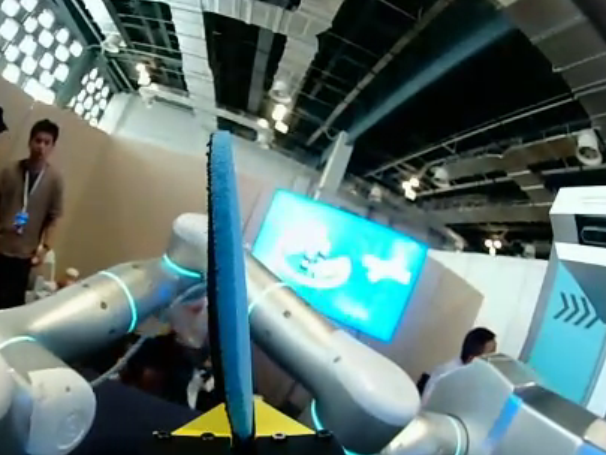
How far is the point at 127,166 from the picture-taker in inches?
91.20

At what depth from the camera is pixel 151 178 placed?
2.331m

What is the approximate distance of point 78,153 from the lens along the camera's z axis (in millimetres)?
2121

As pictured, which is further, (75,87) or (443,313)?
(75,87)

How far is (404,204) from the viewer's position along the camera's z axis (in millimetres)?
7465

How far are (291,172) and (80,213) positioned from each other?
549.7cm

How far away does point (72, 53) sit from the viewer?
407.3 cm

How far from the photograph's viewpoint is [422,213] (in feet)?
23.932

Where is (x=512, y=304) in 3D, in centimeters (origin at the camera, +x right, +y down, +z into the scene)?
(206.0, 61.8, 250.9)

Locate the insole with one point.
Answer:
(229, 286)

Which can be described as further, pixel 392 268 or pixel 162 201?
pixel 162 201

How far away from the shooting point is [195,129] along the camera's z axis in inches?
265.63

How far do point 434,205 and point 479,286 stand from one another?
15.005 ft

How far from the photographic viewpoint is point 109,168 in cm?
229.4

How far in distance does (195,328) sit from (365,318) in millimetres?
1032

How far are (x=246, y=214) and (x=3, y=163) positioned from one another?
195.2 centimetres

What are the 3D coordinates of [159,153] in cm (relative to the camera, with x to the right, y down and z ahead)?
(-113.9, -64.4, 235.8)
